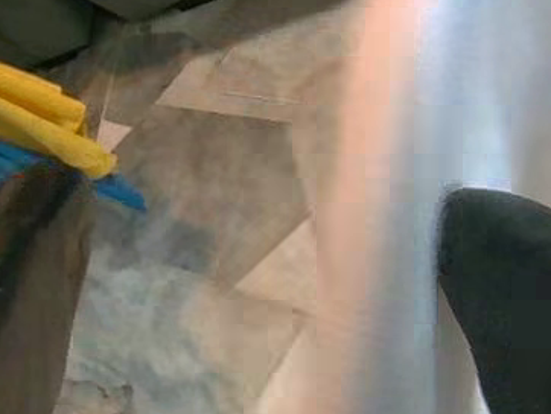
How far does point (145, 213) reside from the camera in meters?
1.177

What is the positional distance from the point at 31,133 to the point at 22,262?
0.779m

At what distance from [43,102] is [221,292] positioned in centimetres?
42.3

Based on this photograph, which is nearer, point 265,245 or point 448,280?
point 448,280

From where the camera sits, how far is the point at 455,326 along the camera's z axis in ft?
0.288

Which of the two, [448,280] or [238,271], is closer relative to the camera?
[448,280]

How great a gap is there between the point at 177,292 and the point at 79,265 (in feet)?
3.324

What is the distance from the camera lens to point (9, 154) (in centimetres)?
78.2

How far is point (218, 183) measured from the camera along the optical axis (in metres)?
1.118

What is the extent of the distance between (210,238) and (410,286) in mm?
1012

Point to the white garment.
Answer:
[493,87]

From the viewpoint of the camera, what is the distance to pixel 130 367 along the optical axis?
3.550ft

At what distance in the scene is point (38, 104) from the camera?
856 millimetres

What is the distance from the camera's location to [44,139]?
79.3 cm

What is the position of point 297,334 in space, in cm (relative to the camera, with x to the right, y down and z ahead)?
(3.2, 19.4, 96.0)

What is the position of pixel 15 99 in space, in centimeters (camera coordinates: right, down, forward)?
(-36.6, -15.1, 83.5)

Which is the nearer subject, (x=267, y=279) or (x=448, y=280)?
(x=448, y=280)

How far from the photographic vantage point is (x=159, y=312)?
108.9 cm
